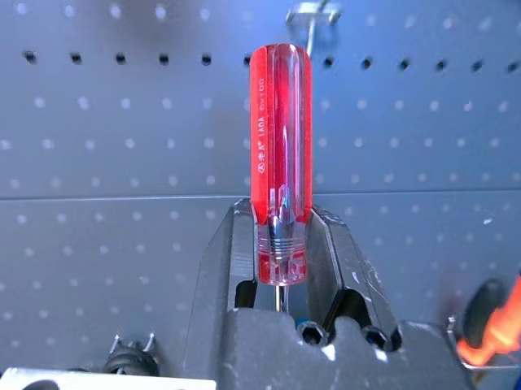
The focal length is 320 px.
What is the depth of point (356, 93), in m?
0.202
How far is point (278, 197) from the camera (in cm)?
12.1
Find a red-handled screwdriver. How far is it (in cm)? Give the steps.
Position in the image: (280, 163)
Endpoints: (280, 44), (282, 285)
Apparent size = sqrt((282 - 280)^2 + (285 - 44)^2) = 241 px
Real size: about 9.2 cm
Depth = focal length * real size / apparent size = 320 * 9.2 / 241 = 12.2 cm
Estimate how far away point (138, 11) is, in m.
0.185
